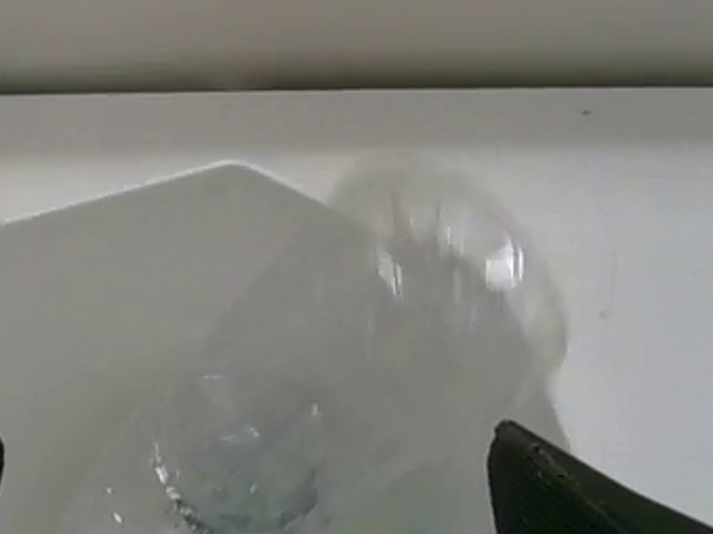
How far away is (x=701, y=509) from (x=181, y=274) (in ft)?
1.162

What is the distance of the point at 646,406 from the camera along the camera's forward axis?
498 mm

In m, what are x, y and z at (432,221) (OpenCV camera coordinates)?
(0.049, -0.029, 0.561)

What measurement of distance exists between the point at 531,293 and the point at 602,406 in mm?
84

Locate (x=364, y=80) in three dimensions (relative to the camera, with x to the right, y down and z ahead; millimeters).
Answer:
(5, -135, 624)

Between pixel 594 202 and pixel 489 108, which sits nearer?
pixel 594 202

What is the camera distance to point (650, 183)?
57.5 centimetres

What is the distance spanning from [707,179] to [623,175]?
54 millimetres

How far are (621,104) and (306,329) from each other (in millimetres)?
411

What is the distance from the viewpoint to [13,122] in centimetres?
60.7

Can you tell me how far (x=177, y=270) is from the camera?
0.820 feet

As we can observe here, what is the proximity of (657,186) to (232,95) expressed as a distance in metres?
0.302

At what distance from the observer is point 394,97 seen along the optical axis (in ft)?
2.008

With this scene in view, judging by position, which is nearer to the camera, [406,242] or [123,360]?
[123,360]

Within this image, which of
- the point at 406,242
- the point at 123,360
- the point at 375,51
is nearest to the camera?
the point at 123,360

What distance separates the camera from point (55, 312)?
0.242 meters

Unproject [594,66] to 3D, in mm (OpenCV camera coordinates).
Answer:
(165, -139, 610)

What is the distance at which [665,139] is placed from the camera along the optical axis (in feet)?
1.941

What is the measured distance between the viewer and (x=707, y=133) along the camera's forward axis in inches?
23.40

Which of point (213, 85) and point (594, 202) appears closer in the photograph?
point (594, 202)

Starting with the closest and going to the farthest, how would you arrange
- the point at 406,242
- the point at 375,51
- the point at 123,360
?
the point at 123,360 < the point at 406,242 < the point at 375,51

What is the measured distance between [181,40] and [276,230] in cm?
38.6

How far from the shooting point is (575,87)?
0.629 metres
